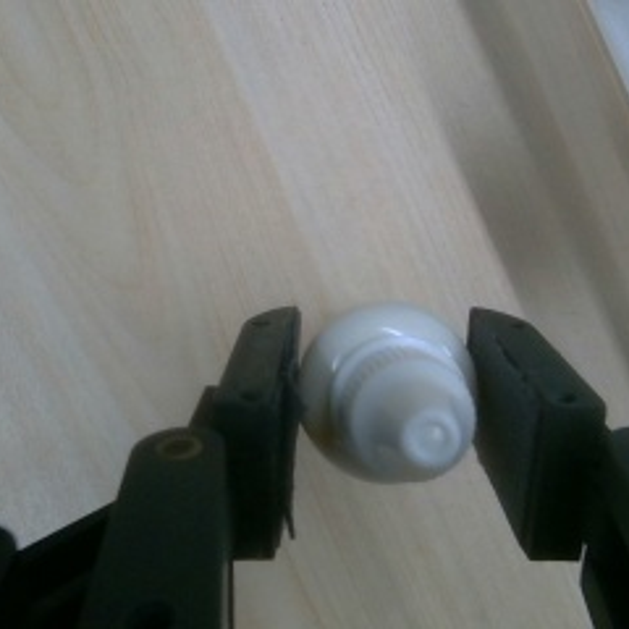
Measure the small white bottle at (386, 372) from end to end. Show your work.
True size: about 2.9 cm
Edge pixels: (386, 305), (386, 480)
Apparent size = 480 - 305 = 175 px
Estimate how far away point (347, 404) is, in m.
0.08
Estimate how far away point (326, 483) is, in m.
0.15
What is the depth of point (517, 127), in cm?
16.2
